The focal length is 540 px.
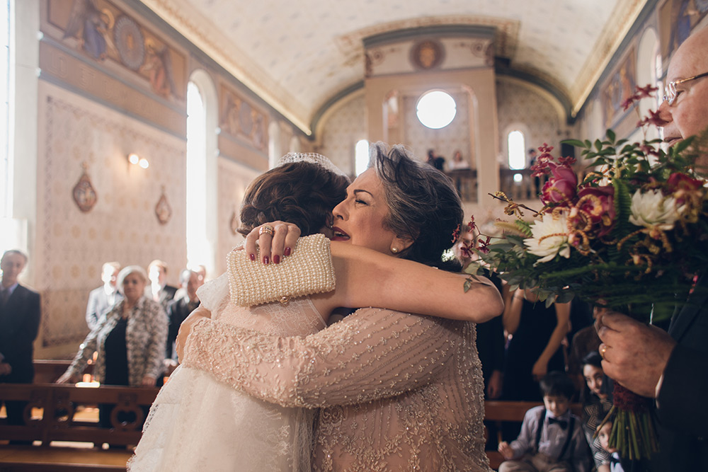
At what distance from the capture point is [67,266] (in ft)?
28.9

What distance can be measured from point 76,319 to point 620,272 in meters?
9.37

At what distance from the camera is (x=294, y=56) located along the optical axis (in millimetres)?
17438

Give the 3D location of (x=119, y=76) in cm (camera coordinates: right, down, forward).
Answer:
(-445, -302, 1034)

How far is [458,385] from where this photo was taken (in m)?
1.67

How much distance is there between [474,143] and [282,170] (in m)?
19.3

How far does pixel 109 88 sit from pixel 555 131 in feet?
54.0

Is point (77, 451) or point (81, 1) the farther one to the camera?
point (81, 1)

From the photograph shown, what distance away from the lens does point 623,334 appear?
1389 millimetres

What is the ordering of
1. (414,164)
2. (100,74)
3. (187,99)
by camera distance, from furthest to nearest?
(187,99), (100,74), (414,164)

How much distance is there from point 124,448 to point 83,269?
521 centimetres

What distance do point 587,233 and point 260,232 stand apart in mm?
870

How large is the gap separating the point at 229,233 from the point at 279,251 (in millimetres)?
13996

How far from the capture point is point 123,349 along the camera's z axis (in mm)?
5094

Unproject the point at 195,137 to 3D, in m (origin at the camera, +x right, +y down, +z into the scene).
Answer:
(-4.08, -2.53, 13.99)

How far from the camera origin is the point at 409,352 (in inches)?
59.2

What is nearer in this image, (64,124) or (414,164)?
(414,164)

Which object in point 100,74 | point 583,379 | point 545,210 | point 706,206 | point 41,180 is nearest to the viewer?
point 706,206

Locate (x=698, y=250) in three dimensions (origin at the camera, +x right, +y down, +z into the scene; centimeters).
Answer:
(79, 3, 125)

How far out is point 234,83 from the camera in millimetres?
15242

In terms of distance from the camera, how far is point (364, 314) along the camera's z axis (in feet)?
5.04

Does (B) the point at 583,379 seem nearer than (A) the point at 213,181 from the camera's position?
Yes

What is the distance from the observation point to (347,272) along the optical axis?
1.59 m
